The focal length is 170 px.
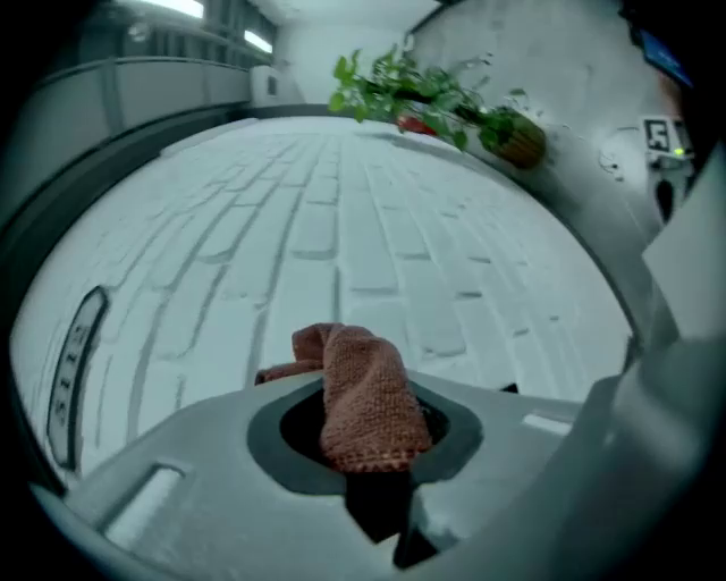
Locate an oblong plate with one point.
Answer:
[75, 368]

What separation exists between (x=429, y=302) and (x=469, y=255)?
0.131 m

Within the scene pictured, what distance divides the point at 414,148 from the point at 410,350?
1092 mm

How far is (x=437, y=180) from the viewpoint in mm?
456

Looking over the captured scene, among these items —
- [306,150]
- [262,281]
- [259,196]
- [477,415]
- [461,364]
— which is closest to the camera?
[477,415]

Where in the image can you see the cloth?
(363,392)

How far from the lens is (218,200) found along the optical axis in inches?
9.56

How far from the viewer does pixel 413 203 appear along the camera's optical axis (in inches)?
12.40

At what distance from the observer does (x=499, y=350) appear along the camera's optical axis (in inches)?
5.95

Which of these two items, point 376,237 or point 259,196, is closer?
point 376,237

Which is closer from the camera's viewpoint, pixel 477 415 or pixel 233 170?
pixel 477 415

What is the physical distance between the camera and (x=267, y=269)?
0.559 feet

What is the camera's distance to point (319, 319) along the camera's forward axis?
5.81 inches

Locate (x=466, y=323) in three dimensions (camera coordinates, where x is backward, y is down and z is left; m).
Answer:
(-0.166, 0.040, -0.112)

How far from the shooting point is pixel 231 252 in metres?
0.177

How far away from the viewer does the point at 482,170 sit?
2.734ft

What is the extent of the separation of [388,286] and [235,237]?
208 millimetres

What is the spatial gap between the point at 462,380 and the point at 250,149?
0.873 meters

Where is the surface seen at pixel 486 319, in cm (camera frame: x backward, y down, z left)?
(-17.3, 3.8, -14.3)
